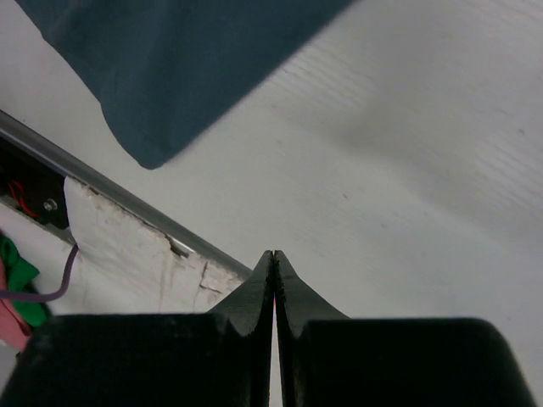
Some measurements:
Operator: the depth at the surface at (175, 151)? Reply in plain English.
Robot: 24.8 cm or so.
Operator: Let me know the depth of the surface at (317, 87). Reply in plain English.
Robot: It's about 19.4 cm away.
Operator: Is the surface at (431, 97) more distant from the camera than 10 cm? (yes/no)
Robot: Yes.
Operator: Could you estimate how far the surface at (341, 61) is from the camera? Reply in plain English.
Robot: 18.1 cm, roughly.
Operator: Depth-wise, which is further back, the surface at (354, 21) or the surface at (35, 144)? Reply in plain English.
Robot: Looks like the surface at (35, 144).
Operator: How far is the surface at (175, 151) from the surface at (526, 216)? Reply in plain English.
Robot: Estimated: 23.0 cm.
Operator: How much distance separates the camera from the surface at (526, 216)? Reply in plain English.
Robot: Around 18.4 cm.
